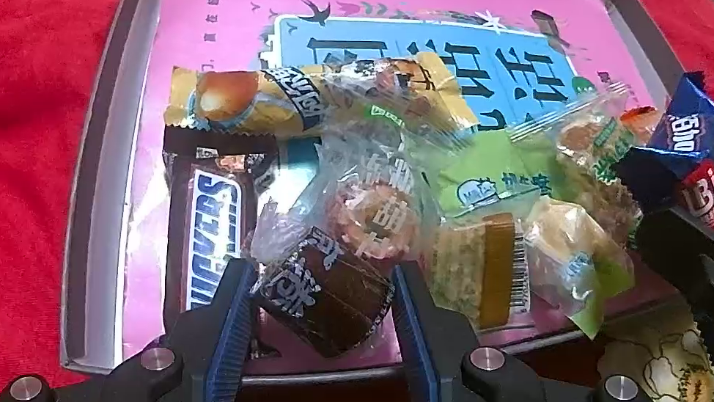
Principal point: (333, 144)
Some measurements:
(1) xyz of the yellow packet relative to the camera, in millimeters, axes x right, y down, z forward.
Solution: [-24, -17, 154]
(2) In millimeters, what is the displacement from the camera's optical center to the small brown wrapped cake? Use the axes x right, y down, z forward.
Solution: [0, 34, 103]
